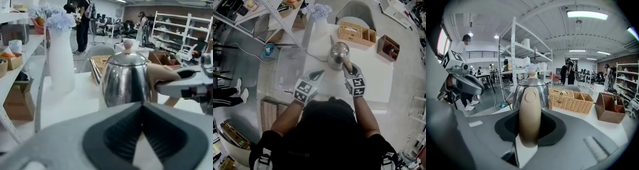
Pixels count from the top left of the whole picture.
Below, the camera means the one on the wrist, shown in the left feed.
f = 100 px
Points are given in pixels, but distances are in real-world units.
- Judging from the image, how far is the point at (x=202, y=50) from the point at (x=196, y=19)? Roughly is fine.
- roughly 1.4 metres
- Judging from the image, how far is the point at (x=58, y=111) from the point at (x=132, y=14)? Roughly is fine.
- roughly 5.5 metres
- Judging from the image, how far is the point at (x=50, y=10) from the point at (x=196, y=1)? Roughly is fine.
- roughly 5.0 metres
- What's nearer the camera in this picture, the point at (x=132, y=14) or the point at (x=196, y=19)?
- the point at (x=196, y=19)
